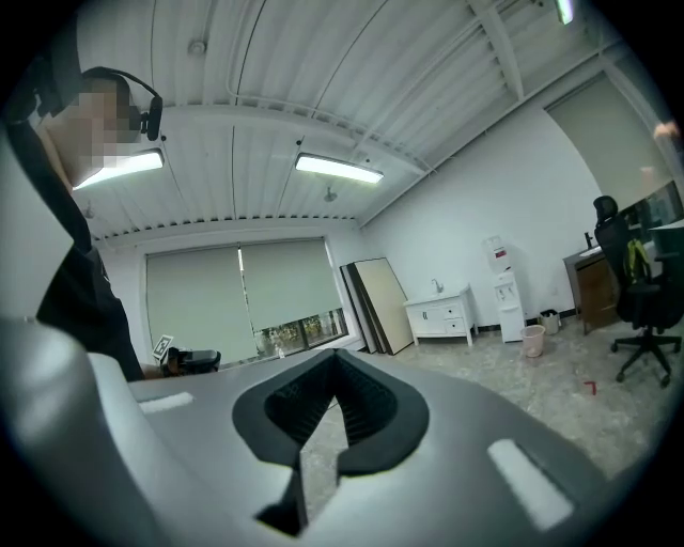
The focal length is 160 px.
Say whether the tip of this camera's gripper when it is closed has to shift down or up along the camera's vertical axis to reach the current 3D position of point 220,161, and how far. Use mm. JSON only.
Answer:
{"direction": "up", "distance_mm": 1276}

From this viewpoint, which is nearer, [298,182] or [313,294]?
[298,182]

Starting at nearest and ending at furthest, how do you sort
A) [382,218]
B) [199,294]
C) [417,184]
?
[199,294] → [417,184] → [382,218]

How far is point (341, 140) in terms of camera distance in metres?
1.417

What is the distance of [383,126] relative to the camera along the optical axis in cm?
148.9

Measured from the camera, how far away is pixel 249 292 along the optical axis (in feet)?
8.349

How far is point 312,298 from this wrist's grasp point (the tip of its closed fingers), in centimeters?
303.1

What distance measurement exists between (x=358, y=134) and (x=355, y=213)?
2035 mm

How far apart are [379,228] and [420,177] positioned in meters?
1.427

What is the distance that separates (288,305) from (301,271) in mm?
700

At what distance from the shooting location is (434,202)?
2.395 m

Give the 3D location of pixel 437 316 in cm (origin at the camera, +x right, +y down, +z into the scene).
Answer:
(150.5, 69.5, 221.2)

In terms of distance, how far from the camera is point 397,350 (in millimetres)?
2514

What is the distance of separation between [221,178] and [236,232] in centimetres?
105.6

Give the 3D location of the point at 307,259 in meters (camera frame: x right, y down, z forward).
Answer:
(-0.665, -0.257, 3.248)

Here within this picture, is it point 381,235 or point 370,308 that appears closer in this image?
point 370,308

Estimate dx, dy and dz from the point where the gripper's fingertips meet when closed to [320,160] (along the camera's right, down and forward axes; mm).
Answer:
(-191, -1171, 1325)

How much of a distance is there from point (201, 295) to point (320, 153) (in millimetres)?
2761

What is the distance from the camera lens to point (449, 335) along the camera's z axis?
2058 mm

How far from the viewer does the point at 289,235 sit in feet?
10.201

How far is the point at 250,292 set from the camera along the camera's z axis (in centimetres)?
255.3

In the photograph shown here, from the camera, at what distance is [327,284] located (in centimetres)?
330.0

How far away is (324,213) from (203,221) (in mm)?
2251

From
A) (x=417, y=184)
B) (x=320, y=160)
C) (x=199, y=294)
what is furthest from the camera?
(x=417, y=184)

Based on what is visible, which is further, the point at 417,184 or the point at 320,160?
the point at 417,184

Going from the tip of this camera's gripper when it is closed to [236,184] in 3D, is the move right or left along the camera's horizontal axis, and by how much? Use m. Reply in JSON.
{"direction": "left", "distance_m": 1.347}

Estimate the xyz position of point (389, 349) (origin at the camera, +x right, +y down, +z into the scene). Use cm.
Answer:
(85.5, 134.7, 254.8)
